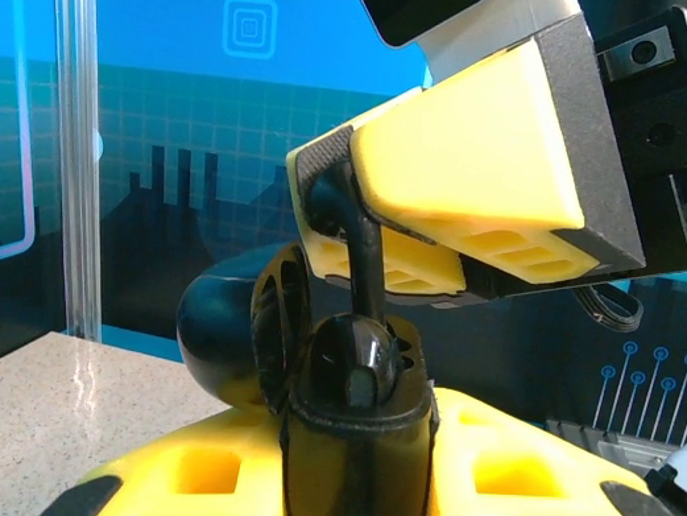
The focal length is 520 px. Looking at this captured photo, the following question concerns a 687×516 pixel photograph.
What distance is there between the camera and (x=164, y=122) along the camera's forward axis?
74.1 cm

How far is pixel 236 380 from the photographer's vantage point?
0.07 meters

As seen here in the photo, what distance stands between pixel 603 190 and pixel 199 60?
0.70 metres

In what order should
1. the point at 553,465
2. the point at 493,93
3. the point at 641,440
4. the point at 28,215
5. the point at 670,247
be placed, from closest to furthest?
the point at 553,465 → the point at 493,93 → the point at 670,247 → the point at 641,440 → the point at 28,215

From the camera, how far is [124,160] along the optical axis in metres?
0.77

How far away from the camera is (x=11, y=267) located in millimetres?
714

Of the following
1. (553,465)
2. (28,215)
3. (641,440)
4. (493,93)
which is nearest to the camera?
(553,465)

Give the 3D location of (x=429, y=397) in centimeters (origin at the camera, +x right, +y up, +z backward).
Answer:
(1.2, -1.9, -7.2)

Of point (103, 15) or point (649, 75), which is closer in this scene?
point (649, 75)

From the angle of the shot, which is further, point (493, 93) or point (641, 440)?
point (641, 440)

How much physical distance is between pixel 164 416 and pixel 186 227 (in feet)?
0.91

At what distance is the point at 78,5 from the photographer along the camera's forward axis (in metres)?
0.70

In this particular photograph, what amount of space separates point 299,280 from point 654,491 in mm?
396

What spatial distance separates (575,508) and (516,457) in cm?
1.2

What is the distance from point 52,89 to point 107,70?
80mm

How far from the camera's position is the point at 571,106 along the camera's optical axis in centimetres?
9.6

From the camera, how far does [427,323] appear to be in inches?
28.35

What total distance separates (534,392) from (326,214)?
0.69 metres

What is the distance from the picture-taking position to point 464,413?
0.08 metres

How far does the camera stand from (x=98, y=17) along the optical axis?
722 millimetres

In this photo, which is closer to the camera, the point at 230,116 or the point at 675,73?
the point at 675,73

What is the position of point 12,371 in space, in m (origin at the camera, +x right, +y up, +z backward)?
(-0.442, -0.151, -0.692)

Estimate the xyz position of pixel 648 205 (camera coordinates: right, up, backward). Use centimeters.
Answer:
(7.6, 1.3, -12.6)
